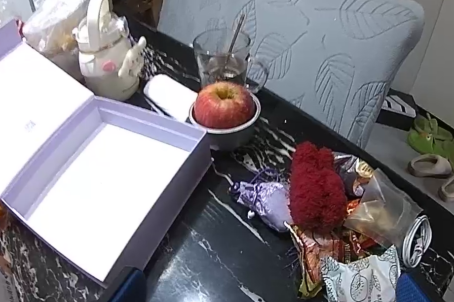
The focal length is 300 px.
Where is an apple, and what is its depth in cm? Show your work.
Location: (224, 105)
Edge pixels: (194, 105), (254, 105)
Size in pixels = 254 - 194 = 60 px
Actual size ≈ 8.0 cm
Distance from the camera = focal length · actual size / size in pixels = 300 · 8.0 / 60 = 40.0 cm
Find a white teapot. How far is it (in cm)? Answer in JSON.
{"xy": [109, 60], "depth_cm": 40.8}
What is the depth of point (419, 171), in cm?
134.4
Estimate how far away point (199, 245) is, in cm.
34.5
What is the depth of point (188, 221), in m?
0.363
